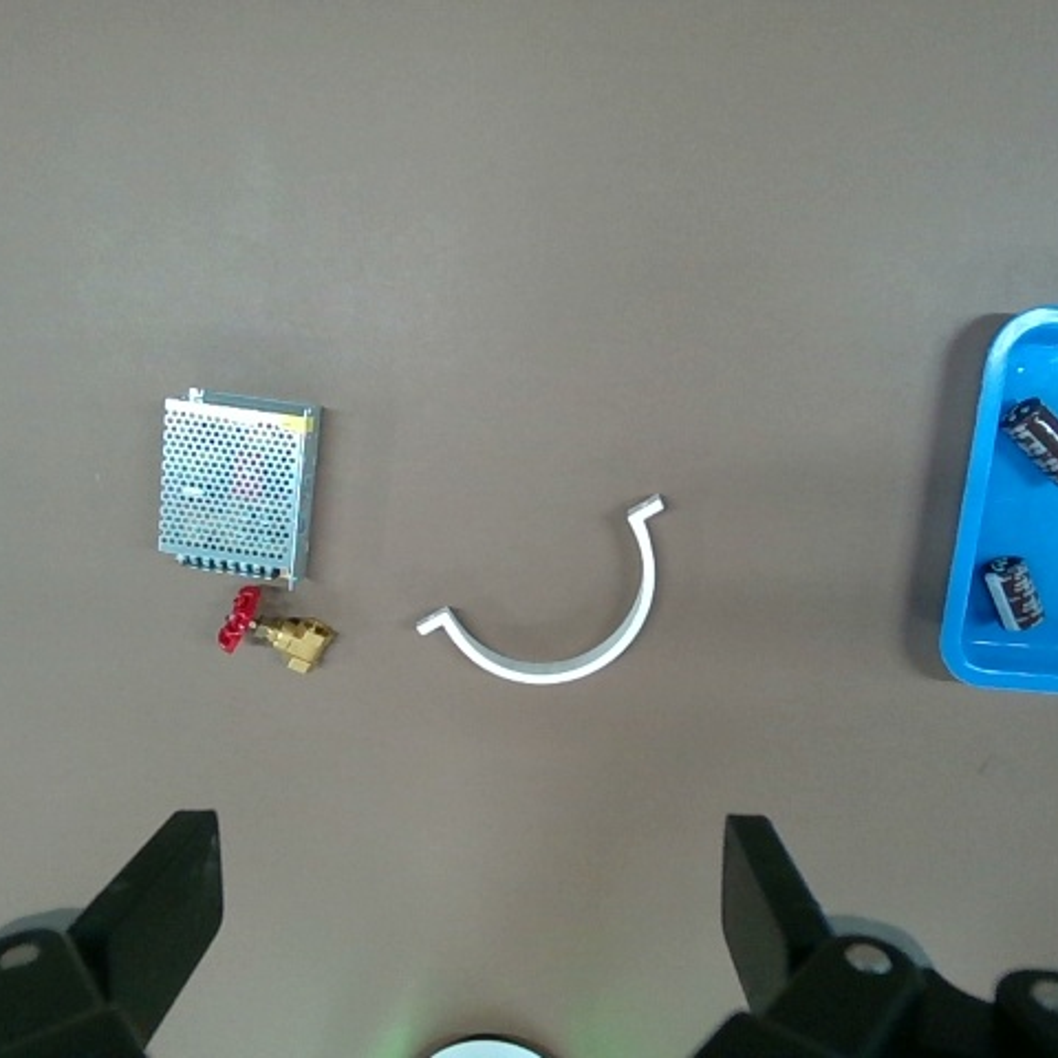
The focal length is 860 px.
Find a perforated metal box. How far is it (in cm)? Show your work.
Location: (241, 452)
Edges: (226, 572), (244, 396)
Span in pixels = sqrt((244 - 226)^2 + (572 - 396)^2) = 177 px
Actual span ≈ 12.5 cm
Distance from the camera = focal length * actual span / span in pixels = 860 * 12.5 / 177 = 60.7 cm
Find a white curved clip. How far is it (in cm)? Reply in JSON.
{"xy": [541, 673], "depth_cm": 62.9}
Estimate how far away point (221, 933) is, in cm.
70.6
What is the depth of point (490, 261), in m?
0.590
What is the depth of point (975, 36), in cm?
54.7
